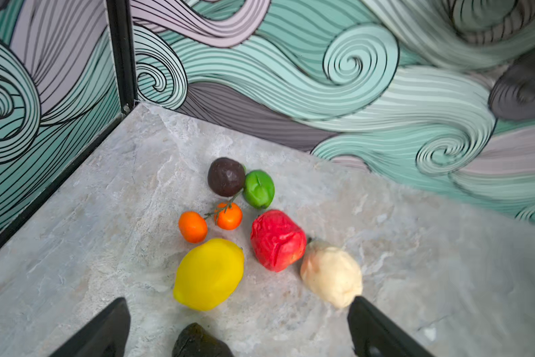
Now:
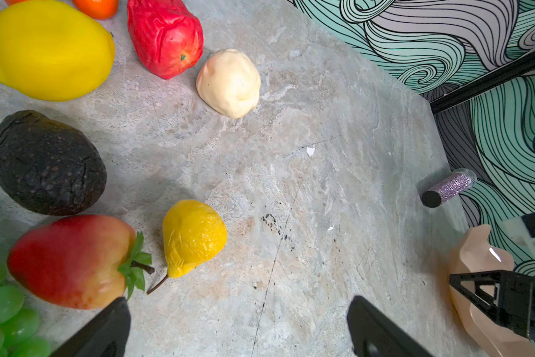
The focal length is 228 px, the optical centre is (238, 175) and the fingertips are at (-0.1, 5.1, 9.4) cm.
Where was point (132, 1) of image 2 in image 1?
[256, 224]
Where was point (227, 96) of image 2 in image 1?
[334, 293]
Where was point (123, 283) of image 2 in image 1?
out of view
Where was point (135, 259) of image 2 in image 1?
out of view
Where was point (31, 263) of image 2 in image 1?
out of view
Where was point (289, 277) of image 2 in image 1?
out of view
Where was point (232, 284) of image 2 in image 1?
out of view
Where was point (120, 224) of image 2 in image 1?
out of view
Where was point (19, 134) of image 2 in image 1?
[193, 355]
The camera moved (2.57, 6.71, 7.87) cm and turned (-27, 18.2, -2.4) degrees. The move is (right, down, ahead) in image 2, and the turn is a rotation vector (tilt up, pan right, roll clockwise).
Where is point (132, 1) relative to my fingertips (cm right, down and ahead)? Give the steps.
Same point in image 1: (256, 224)
Lens distortion: small, but non-square pixels can throw off triangulation
Estimated depth ~ 21.0 cm
Right of the camera ~ -9.8 cm
Down from the camera ~ -15.0 cm
From the fingertips = (right, down, depth) - fingertips = (-9.8, -15.0, 21.0) - (-0.1, 5.1, 9.4) = (-9.7, -20.1, 11.6) cm
Is that point where the fingertips would close? no
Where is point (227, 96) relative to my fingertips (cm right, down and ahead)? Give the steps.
Same point in image 1: (334, 293)
Lens distortion: small, but non-square pixels can throw off triangulation
Estimated depth ~ 23.7 cm
Right of the camera ~ -1.1 cm
Down from the camera ~ -7.7 cm
From the fingertips = (right, down, depth) - fingertips = (-1.1, -7.7, 23.7) - (-0.1, 5.1, 9.4) = (-1.0, -12.8, 14.3) cm
Is that point where the fingertips would close? no
